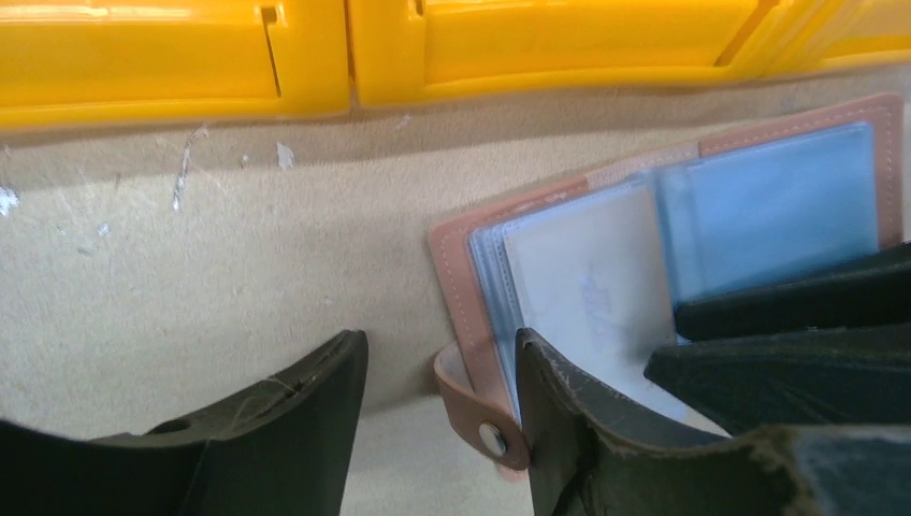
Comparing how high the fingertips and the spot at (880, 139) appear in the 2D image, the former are lower.
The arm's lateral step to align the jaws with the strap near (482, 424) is 1.3 centimetres right.
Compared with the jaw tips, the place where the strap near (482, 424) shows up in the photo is lower.
